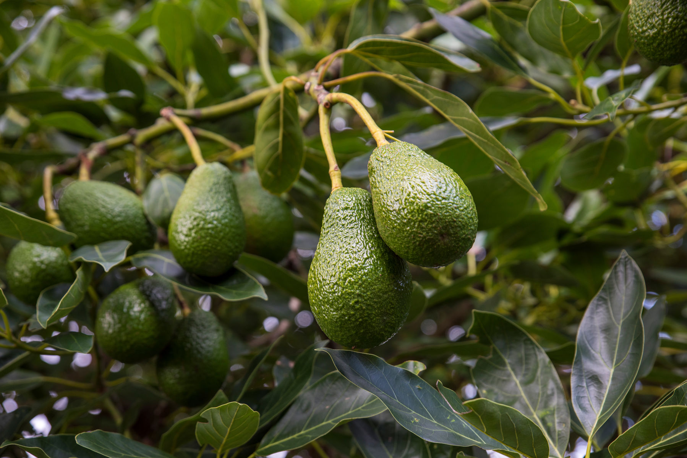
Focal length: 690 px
What's the depth to pixel <210, 257>? No need to be exact.
About 52 cm
How far is the green leaf at <608, 345> from the avocado stem attachment at <329, 145>? No need to be exact.
About 25 cm
Which is at less depth: the avocado at <357, 275> or the green leaf at <608, 345>?
The avocado
Depth reading at the avocado stem attachment at <329, 145>? No need to be exact.
About 45 cm
Determine whether pixel <157, 300> is located at a distance greater than 34 cm from the camera.
Yes
